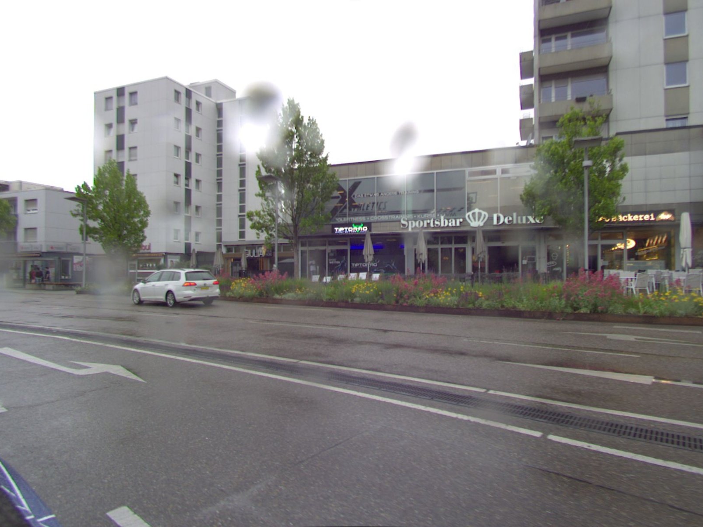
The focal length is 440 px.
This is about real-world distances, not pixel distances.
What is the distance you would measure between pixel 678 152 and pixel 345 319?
19543 millimetres

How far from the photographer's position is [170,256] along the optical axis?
44026 mm

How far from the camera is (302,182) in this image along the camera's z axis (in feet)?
86.6

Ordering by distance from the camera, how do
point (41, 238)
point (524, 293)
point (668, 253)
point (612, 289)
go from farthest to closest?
point (41, 238) > point (668, 253) > point (524, 293) > point (612, 289)

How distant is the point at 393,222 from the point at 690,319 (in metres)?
17.8

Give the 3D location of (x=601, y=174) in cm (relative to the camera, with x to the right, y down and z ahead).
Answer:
(1151, -399, 1999)

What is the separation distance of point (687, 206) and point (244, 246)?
1371 inches

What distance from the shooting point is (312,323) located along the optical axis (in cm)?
1143

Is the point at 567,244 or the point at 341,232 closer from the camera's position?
the point at 567,244

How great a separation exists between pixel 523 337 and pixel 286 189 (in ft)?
78.7

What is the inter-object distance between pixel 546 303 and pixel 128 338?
393 inches

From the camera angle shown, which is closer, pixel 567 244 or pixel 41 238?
pixel 567 244

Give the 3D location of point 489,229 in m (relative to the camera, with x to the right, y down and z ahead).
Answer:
(7.65, -1.86, 24.20)

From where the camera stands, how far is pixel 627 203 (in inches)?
860

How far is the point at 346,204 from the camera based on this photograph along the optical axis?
28.6 meters

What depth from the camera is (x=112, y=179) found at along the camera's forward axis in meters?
31.2

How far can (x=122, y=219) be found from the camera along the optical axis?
3075cm

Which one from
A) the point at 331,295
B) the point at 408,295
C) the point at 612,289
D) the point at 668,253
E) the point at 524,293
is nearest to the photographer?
the point at 612,289

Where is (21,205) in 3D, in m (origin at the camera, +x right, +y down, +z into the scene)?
(-32.70, -5.56, 43.93)

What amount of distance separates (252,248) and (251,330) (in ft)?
112

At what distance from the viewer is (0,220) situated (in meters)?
38.1

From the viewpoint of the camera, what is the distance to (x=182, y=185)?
45.3 metres

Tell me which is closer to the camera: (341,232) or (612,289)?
(612,289)
